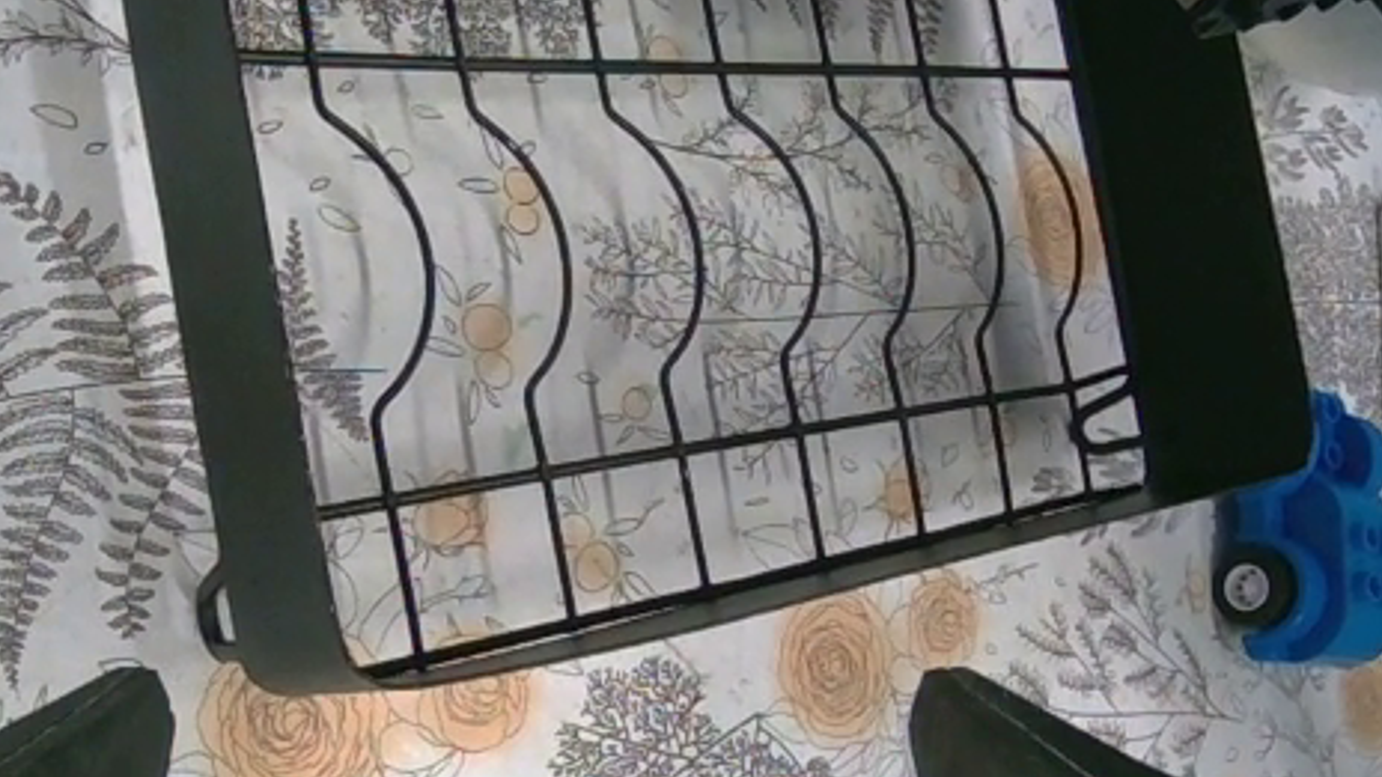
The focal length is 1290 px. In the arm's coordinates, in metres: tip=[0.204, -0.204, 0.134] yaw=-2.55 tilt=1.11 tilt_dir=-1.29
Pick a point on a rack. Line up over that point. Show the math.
Rack: pixel (722, 239)
Spot straight below the gripper: (339, 688)
Error right in the picture ≈ 0.124 m
Error up in the picture ≈ 0.118 m
Picture right, in the arm's axes = (cos(yaw), sin(yaw)) = (cos(-2.55), sin(-2.55)) = (-0.830, -0.558)
Picture up, in the arm's axes = (-sin(yaw), cos(yaw)) = (0.558, -0.830)
Move = error right · picture right + error up · picture up = 0.124 · (-0.830, -0.558) + 0.118 · (0.558, -0.830) = (-0.037, -0.167) m
Target = tip + move = (0.204, -0.204) + (-0.037, -0.167) = (0.167, -0.371) m
Distance to move = √((-0.037)² + (-0.167)²) = 0.171 m
Lined up before moving (within 0.02 m)? 0.171 ≥ 0.02, so no
